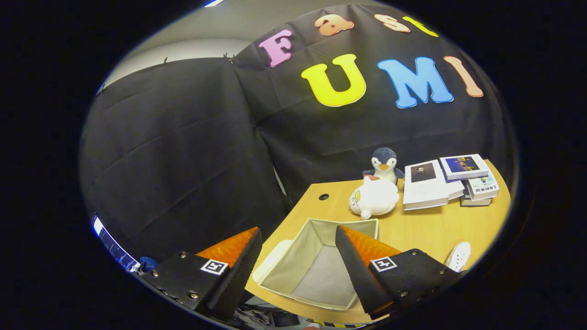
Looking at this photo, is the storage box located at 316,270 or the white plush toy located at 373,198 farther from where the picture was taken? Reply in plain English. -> Given the storage box located at 316,270 and the white plush toy located at 373,198, the farther one from the lens is the white plush toy.
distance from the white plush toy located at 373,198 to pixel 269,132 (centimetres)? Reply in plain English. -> The real-world distance between the white plush toy located at 373,198 and pixel 269,132 is approximately 81.0 centimetres.
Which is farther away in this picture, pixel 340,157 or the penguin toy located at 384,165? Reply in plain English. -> Of pixel 340,157 and the penguin toy located at 384,165, the more remote from the camera is pixel 340,157.
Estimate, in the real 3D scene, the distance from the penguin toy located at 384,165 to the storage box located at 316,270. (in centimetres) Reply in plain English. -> The vector from the penguin toy located at 384,165 to the storage box located at 316,270 has a length of 46.8 centimetres.
